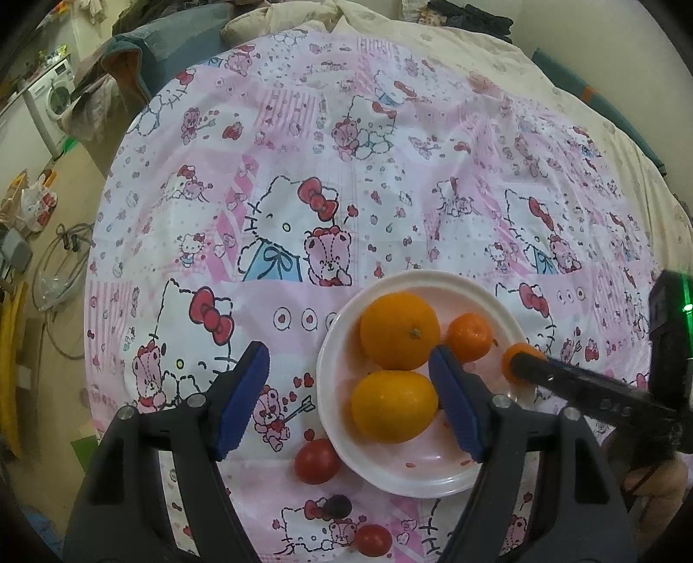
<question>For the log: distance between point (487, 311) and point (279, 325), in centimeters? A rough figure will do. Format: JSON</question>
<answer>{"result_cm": 19}</answer>
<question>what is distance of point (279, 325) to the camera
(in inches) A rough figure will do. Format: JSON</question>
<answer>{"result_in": 8}</answer>
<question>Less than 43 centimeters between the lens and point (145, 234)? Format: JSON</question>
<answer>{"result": true}</answer>
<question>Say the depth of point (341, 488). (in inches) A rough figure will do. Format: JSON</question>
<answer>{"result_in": 6}</answer>
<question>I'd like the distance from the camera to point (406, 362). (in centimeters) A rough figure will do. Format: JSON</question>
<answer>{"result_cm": 18}</answer>
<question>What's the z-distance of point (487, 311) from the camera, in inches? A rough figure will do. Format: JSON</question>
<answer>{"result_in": 9}</answer>
